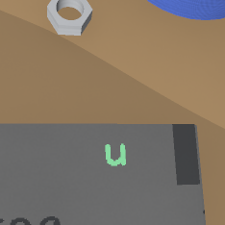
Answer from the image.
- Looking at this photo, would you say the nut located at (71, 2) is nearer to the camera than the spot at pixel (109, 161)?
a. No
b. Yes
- a.
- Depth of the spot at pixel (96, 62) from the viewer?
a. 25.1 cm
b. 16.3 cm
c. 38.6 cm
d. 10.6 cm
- b.
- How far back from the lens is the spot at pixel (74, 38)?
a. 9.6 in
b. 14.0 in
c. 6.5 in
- c.
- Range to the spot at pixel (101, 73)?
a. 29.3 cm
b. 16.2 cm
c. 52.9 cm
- b.
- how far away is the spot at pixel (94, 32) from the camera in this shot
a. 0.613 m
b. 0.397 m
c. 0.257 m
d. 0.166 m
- d.
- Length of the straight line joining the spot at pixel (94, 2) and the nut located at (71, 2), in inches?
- 0.4 in.
